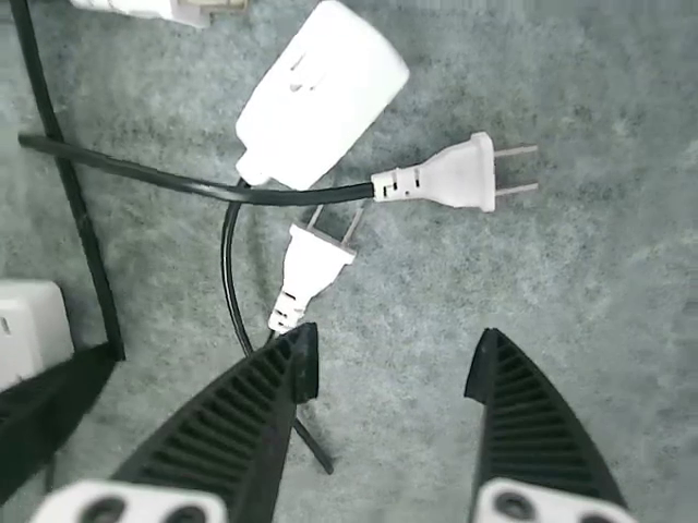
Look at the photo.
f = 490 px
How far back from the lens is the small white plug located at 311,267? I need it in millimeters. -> 169mm
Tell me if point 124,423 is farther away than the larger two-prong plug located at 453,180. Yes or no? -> yes
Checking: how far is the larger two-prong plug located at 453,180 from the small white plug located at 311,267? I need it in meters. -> 0.056m
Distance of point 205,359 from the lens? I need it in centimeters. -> 19.3cm
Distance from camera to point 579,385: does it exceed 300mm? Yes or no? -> no
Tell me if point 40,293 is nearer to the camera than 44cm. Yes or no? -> yes
